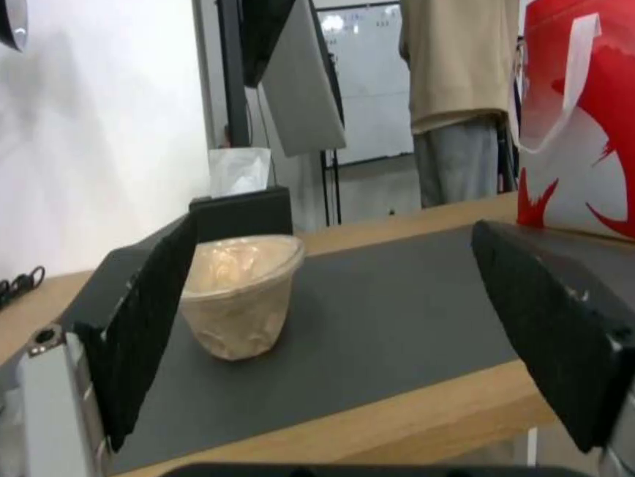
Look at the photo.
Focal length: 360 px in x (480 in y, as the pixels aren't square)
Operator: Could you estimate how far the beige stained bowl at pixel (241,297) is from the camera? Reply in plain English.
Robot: 288 mm or so.
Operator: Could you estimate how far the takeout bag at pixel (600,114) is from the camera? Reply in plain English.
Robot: I'd say 483 mm.
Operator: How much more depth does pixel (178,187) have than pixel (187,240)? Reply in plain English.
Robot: Pixel (178,187) is farther by 706 mm.
